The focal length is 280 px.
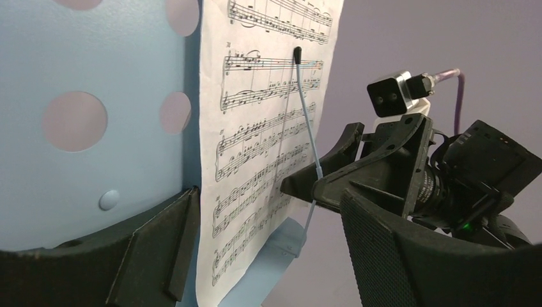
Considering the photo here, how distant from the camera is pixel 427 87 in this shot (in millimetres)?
270

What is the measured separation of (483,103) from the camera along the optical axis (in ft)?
1.705

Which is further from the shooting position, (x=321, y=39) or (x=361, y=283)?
(x=321, y=39)

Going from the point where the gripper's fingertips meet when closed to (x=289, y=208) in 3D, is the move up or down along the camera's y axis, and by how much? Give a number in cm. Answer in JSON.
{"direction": "down", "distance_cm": 4.2}

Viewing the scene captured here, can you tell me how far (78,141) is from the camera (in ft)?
0.290

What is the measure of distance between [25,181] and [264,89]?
0.139 m

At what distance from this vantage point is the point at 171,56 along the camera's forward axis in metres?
0.110

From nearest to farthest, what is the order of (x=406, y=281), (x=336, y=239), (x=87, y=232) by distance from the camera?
1. (x=406, y=281)
2. (x=87, y=232)
3. (x=336, y=239)

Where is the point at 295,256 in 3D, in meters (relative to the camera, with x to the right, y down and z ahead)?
(0.023, 0.101, 0.277)

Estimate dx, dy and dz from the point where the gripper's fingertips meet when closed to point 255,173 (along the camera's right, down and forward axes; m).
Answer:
(-0.011, -0.006, 0.065)

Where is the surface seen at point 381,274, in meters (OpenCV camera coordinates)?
(0.037, 0.040, 0.092)

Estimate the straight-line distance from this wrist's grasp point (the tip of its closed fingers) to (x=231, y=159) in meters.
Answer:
0.035

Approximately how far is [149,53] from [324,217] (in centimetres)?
65.5

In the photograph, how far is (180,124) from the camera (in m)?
0.125

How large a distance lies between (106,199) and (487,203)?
0.325m

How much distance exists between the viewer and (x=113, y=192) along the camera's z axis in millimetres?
105

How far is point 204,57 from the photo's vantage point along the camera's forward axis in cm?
12.2

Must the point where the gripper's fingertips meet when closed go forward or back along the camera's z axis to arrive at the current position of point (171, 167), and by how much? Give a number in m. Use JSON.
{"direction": "back", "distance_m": 0.020}

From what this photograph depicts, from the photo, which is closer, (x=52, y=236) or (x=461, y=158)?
(x=52, y=236)

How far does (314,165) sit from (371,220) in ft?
0.542

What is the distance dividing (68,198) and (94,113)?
0.098 ft

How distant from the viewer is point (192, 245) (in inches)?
5.26

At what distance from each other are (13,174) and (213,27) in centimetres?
9.0

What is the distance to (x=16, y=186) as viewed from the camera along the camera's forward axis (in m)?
0.077

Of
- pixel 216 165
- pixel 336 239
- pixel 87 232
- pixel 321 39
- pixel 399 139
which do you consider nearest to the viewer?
pixel 87 232

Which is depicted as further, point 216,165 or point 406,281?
point 216,165

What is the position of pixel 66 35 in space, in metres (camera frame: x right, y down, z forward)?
(-0.058, -0.034, 0.076)
